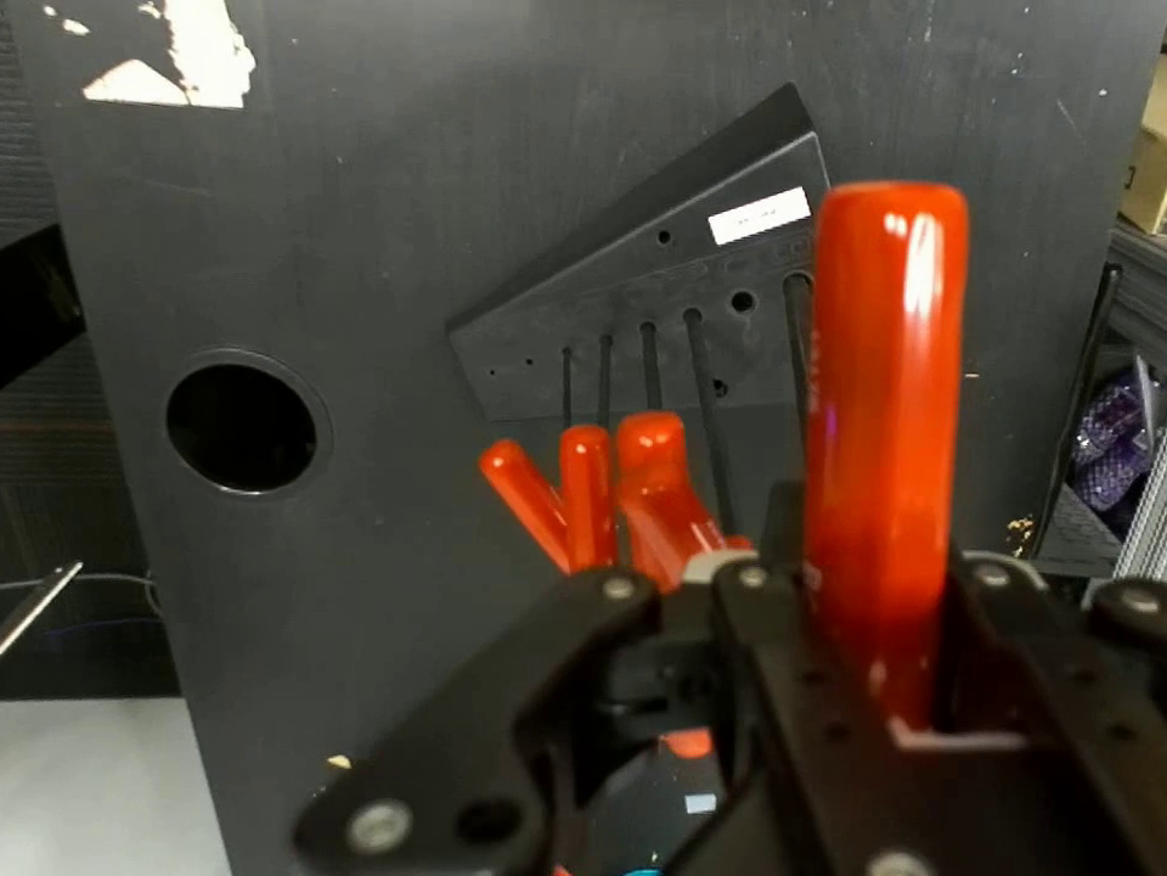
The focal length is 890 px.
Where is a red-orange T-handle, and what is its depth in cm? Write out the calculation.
Pixel: (890, 223)
Endpoints: (808, 449), (953, 458)
Apparent size = sqrt((953 - 808)^2 + (458 - 449)^2) = 145 px
Physical size: about 2.0 cm
Distance = focal length * physical size / apparent size = 890 * 2.0 / 145 = 12.3 cm
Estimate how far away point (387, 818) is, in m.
0.083
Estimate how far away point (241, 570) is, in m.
0.492
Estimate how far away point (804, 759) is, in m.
0.084
